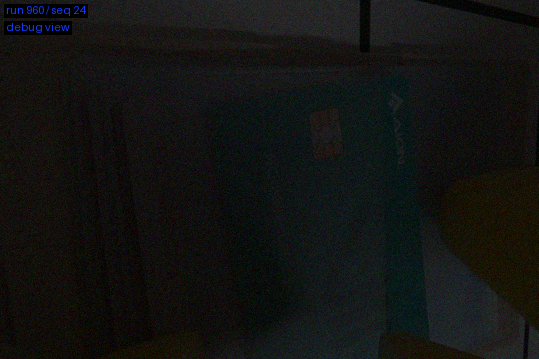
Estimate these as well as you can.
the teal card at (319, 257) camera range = 10.8 centimeters.
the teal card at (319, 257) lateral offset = 0.7 centimeters right.
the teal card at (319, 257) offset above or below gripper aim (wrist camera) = 1.0 centimeters up.
